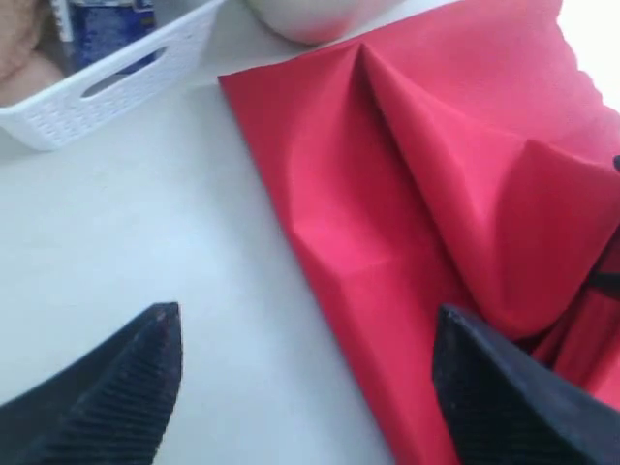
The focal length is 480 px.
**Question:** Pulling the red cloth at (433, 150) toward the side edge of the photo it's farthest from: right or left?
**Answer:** Left

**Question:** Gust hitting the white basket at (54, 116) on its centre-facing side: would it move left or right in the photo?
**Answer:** Left

